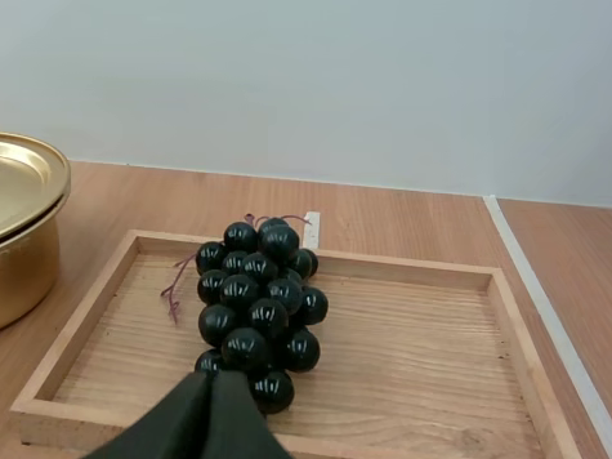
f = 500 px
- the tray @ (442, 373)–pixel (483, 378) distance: 0.9 in
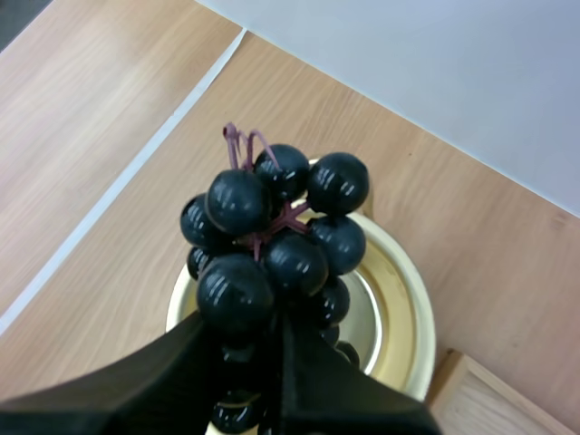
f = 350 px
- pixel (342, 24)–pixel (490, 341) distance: 12.1 in
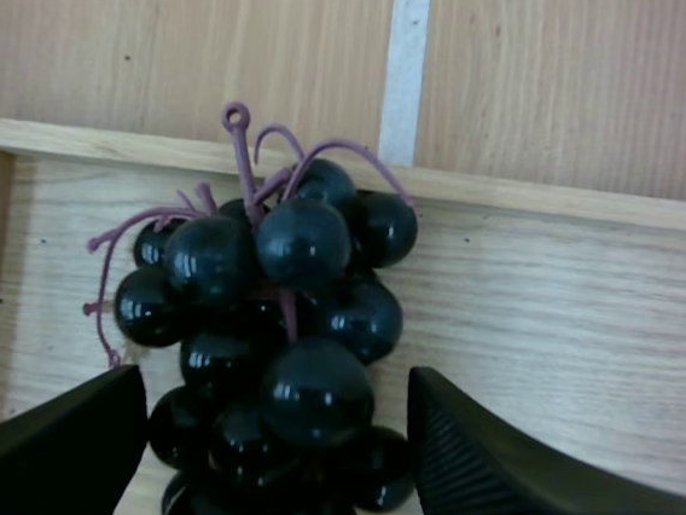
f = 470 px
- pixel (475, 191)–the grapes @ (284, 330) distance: 2.5 in
